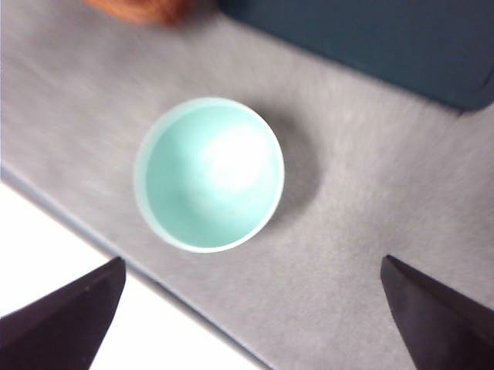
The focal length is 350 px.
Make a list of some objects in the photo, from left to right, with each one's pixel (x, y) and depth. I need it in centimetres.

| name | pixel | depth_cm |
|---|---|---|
| mint green bowl | [209, 173] | 32.9 |
| dark blue tray | [442, 51] | 29.2 |

